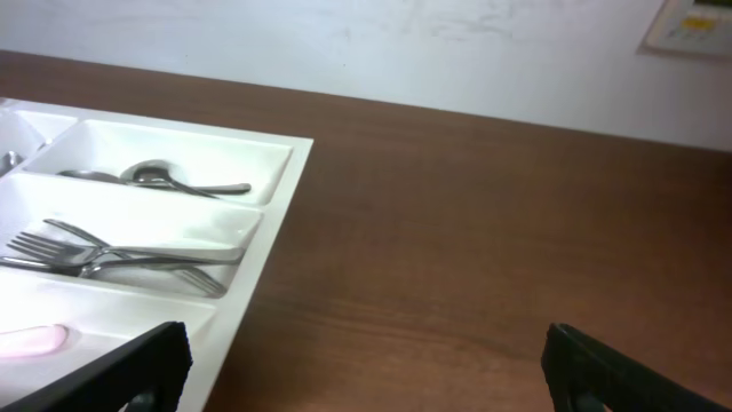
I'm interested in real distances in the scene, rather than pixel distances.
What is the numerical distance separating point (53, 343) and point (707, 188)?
29.88 inches

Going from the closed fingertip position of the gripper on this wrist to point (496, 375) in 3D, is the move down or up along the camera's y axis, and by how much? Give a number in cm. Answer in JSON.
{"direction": "down", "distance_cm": 9.9}

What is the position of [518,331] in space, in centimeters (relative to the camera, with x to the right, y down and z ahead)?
(13.5, 10.9, 31.9)

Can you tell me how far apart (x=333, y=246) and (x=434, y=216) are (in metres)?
0.122

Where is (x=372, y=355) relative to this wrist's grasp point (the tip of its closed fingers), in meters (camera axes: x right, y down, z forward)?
(0.008, 0.084, 0.197)

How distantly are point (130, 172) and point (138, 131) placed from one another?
1.87 inches

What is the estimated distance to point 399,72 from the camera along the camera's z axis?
585 millimetres

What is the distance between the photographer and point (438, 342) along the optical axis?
0.304 metres

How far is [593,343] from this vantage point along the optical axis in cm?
7.9

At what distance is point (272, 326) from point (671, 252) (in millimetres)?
434

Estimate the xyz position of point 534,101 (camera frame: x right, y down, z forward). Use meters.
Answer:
(0.273, -0.164, 0.587)

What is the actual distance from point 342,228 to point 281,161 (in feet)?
0.338

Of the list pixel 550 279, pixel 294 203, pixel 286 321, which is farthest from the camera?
pixel 294 203

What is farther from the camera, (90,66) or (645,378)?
(90,66)

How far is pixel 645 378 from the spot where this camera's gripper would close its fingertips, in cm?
5.9

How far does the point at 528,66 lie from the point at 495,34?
0.239ft

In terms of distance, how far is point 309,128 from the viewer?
53.6cm

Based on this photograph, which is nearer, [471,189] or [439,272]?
[439,272]

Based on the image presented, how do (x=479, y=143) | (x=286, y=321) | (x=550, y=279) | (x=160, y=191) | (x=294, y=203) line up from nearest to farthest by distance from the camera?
(x=286, y=321), (x=160, y=191), (x=550, y=279), (x=294, y=203), (x=479, y=143)

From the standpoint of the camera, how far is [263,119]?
0.544 meters

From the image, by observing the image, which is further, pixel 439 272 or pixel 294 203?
pixel 294 203

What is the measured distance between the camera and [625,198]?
1.563ft

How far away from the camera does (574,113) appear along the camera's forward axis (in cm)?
59.2

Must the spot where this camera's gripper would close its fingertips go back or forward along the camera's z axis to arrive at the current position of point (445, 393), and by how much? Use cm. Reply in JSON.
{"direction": "forward", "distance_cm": 18.0}

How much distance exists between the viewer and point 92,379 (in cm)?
6.4

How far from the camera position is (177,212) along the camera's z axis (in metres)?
0.346

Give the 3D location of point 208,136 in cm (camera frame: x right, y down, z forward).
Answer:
(-17.2, -7.6, 41.3)
